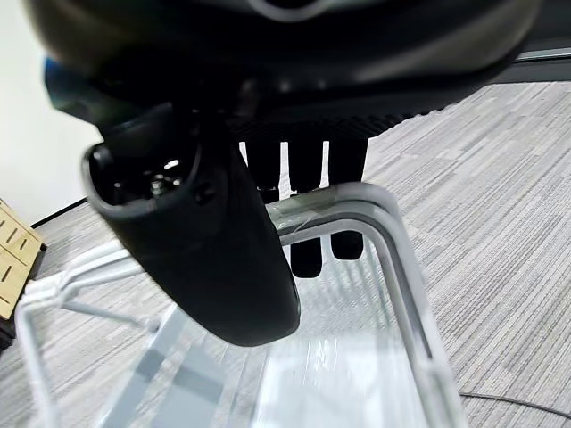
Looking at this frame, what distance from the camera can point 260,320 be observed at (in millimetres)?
77

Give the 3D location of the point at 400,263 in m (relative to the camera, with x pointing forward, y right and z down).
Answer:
(0.090, 0.038, 0.013)

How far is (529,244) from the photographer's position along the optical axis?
0.751m

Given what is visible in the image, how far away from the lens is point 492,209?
0.898 m

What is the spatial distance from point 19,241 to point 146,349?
90.01 inches

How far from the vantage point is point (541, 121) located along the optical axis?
1.189m

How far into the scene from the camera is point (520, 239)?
0.777 meters

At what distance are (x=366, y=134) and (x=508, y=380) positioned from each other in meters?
0.720

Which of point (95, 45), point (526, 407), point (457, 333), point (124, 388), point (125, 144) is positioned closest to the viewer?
point (95, 45)

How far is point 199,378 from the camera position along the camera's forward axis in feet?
0.961

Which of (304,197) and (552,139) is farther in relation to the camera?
(552,139)

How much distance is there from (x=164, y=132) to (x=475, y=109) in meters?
1.952

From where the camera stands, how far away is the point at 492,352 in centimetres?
59.2

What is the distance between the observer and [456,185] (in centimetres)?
107.2

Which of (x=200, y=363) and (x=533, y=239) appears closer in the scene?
(x=200, y=363)

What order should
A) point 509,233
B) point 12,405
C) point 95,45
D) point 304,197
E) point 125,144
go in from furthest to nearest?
point 12,405 > point 509,233 > point 304,197 > point 125,144 > point 95,45

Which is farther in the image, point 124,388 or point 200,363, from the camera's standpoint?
point 200,363

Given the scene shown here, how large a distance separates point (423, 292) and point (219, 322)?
0.225 feet

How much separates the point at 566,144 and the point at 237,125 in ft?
4.758

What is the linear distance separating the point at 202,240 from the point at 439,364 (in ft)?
0.280

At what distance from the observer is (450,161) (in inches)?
48.10

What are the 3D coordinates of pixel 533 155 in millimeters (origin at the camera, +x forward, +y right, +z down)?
(1029, 953, -259)

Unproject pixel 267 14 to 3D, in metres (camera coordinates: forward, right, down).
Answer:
(0.042, -0.003, -0.032)
